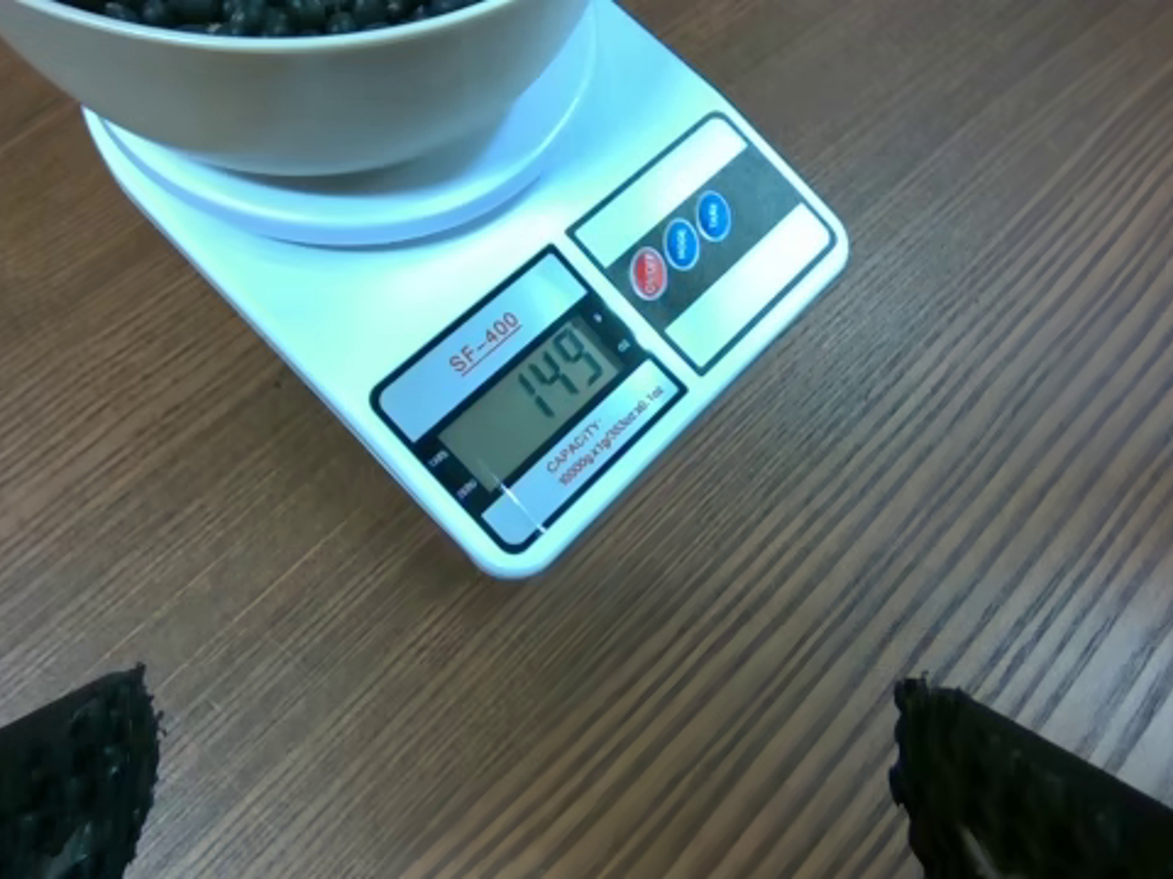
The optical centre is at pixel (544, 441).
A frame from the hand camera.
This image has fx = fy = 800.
Compute the position of the display relative to the camera in centimeters. Axis convention: x right, y down, z forward.
=> 0.7, -2.0, 21.3
